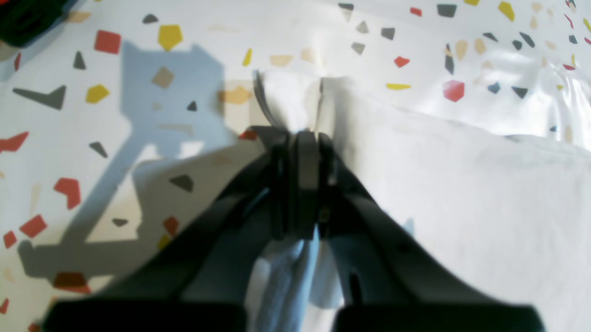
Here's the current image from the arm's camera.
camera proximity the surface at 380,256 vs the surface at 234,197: The surface at 380,256
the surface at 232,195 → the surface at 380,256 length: 4.8 cm
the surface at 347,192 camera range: 8.5 cm
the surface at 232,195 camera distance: 8.1 cm
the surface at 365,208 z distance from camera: 7.7 cm
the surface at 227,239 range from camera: 7.0 cm
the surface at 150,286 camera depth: 5.0 cm
